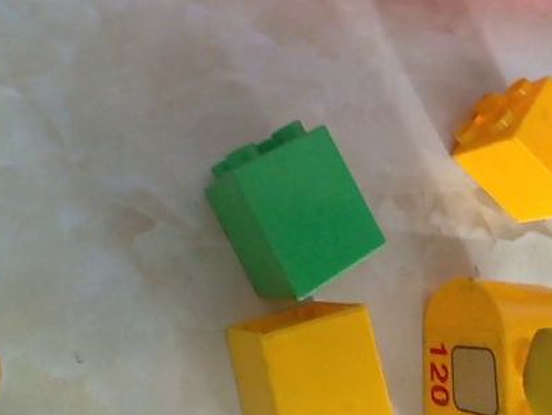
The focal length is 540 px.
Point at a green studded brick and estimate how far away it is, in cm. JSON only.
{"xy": [293, 210], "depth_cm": 14.4}
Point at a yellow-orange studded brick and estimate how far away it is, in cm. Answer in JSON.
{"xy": [534, 149], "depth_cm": 17.8}
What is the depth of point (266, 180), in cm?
14.3
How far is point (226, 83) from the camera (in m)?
0.180
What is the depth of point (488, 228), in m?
0.203
